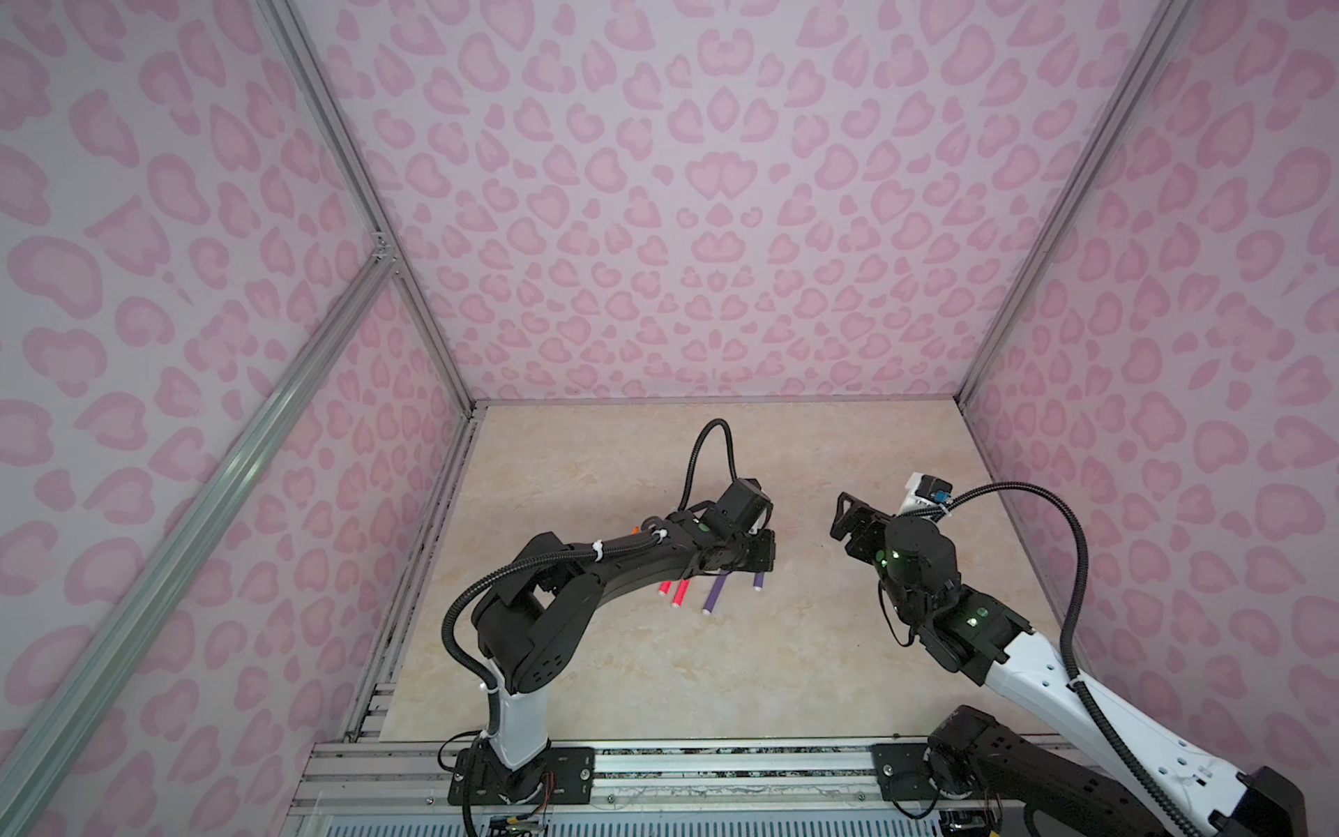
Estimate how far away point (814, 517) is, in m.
1.034
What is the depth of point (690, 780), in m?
0.758
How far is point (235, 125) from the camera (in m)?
0.654
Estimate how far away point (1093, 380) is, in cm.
88.9
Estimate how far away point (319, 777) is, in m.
0.773
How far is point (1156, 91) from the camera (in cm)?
74.9
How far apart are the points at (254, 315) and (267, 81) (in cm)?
31.6
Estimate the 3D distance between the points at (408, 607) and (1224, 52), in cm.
144.5
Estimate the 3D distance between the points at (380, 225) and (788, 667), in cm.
101.9
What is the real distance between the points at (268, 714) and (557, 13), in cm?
103.5
